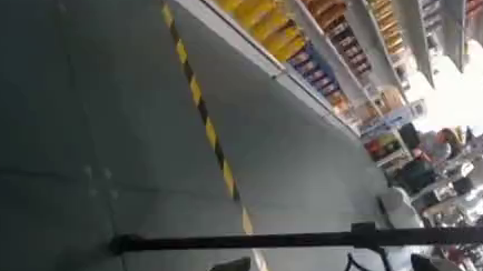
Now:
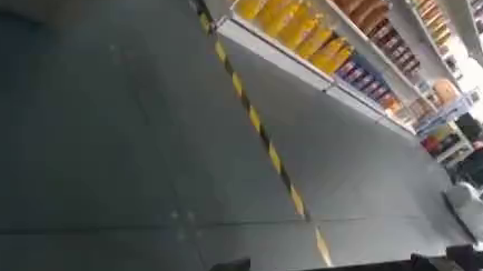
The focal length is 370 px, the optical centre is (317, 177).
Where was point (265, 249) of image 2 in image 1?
[186, 221]
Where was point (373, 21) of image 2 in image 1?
[330, 16]
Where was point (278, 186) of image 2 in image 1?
[211, 162]
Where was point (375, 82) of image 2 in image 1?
[326, 78]
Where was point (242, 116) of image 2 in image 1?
[182, 85]
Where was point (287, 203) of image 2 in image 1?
[218, 181]
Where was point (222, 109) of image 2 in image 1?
[160, 74]
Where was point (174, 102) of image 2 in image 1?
[106, 56]
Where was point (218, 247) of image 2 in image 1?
[134, 210]
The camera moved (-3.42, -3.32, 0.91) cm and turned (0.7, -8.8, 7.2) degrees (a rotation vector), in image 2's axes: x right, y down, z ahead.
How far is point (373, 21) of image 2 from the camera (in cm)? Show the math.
Match in image 1: (330, 16)
Lens distortion: small
With the camera's turn undone = (330, 16) rotated by (-0.7, 8.8, -7.2) degrees = (367, 15)
Disparity in x = 367 - 373 = -6 px, too small to triangulate
Estimated depth ≈ 204.0 cm
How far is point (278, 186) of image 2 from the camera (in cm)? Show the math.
Match in image 1: (211, 162)
Lens distortion: small
With the camera's turn undone = (211, 162) rotated by (-0.7, 8.8, -7.2) degrees = (270, 176)
Disparity in y = 176 - 186 = -10 px
Pixels from centre = 176 - 177 = -1 px
Depth = (focal length · move down - pixels from centre · move ahead) / disparity = (370 · (-3.32) - (-1) · 0.91) / (-10) = (-1228.4 - (-0.91)) / (-10) = -1227.49 / (-10) = 122.7 cm
